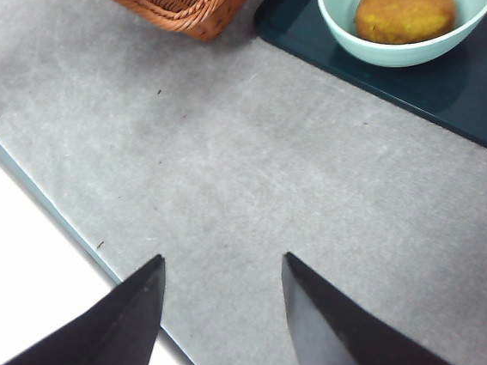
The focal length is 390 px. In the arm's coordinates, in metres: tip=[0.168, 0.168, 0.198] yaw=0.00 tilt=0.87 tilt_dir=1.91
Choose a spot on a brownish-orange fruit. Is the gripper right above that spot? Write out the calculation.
Brownish-orange fruit: pixel (404, 10)
Going straight down, the gripper lands at: (311, 315)
Gap right in the image ≈ 0.092 m
Gap up in the image ≈ 0.201 m
Image right, in the arm's axes = (cos(yaw), sin(yaw)) = (cos(0.00), sin(0.00)) = (1.000, 0.000)
Image up, in the arm's axes = (-sin(yaw), cos(yaw)) = (0.000, 1.000)
Move = gap right × image right + gap up × image up = 0.092 × (1.000, 0.000) + 0.201 × (0.000, 1.000) = (0.092, 0.201) m
New position = tip + move = (0.168, 0.168) + (0.092, 0.201) = (0.260, 0.369) m
Length of the move = √(0.092² + 0.201²) = 0.221 m
Lined up (within 0.02 m)? 0.221 ≥ 0.02, so no
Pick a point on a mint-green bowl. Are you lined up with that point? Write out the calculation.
Mint-green bowl: pixel (337, 8)
Going straight down, the gripper lands at: (311, 315)
Gap right in the image ≈ 0.048 m
Gap up in the image ≈ 0.228 m
Image right, in the arm's axes = (cos(yaw), sin(yaw)) = (cos(0.00), sin(0.00)) = (1.000, 0.000)
Image up, in the arm's axes = (-sin(yaw), cos(yaw)) = (0.000, 1.000)
Move = gap right × image right + gap up × image up = 0.048 × (1.000, 0.000) + 0.228 × (0.000, 1.000) = (0.048, 0.228) m
New position = tip + move = (0.168, 0.168) + (0.048, 0.228) = (0.216, 0.396) m
Length of the move = √(0.048² + 0.228²) = 0.233 m
Lined up (within 0.02 m)? 0.233 ≥ 0.02, so no
